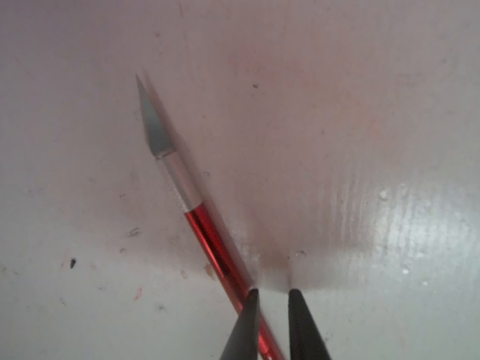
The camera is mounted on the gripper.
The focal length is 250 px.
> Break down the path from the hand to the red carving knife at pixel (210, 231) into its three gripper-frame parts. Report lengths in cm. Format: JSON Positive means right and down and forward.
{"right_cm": -2.5, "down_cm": -2.4, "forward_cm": 1.2}
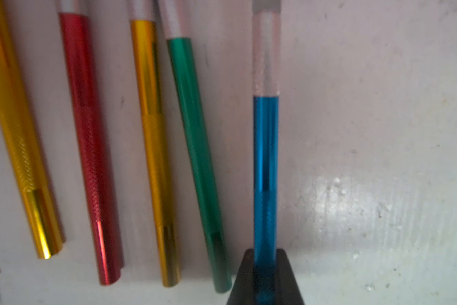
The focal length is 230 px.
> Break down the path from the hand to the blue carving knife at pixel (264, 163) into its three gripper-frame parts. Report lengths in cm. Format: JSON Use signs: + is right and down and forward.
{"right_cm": 0.1, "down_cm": -4.8, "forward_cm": -0.2}
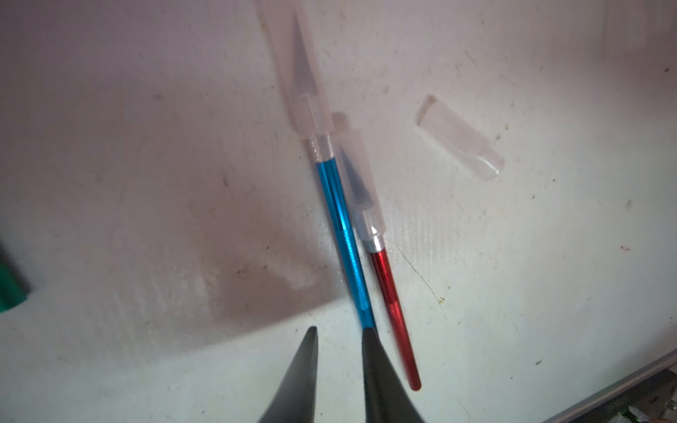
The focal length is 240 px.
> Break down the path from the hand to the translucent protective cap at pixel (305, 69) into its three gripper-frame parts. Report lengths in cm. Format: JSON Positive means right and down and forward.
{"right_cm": -1.2, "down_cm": -9.1, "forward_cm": 3.1}
